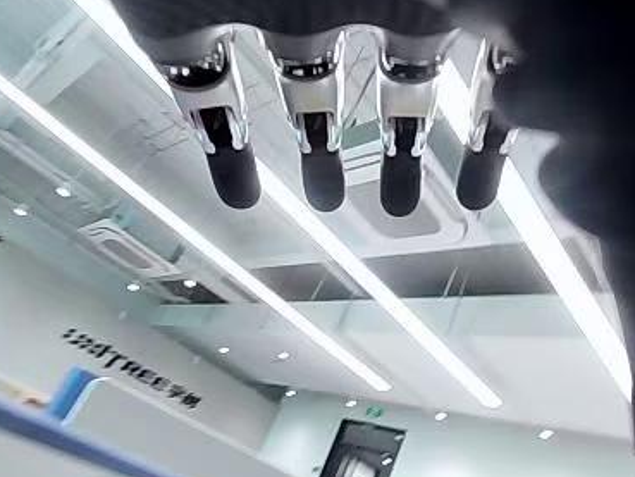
### Tell me: the spot at pixel (238,135) or the spot at pixel (178,35), which is nearer the camera?
Options: the spot at pixel (238,135) | the spot at pixel (178,35)
the spot at pixel (178,35)

### At what distance from the camera does the spot at pixel (310,126) appear?
Options: 550mm | 283mm | 146mm | 75mm
146mm

### Of the spot at pixel (589,173) and the spot at pixel (233,130), which lies nearer to the camera?
Options: the spot at pixel (233,130) | the spot at pixel (589,173)
the spot at pixel (589,173)

### How far apart, point to point, are the spot at pixel (238,135) and the spot at pixel (589,173)?
Options: 227mm | 105mm | 22mm | 48mm
105mm

### The spot at pixel (613,97) to the spot at pixel (233,130), how far?
Options: 69mm | 104mm
104mm

### Check whether the spot at pixel (408,16) lies at a greater depth than the spot at pixel (613,97).
Options: No | Yes
Yes

### Could you tell me how far apart the spot at pixel (408,16) and the spot at pixel (310,126) really are?
Options: 137mm | 75mm | 41mm | 22mm
75mm

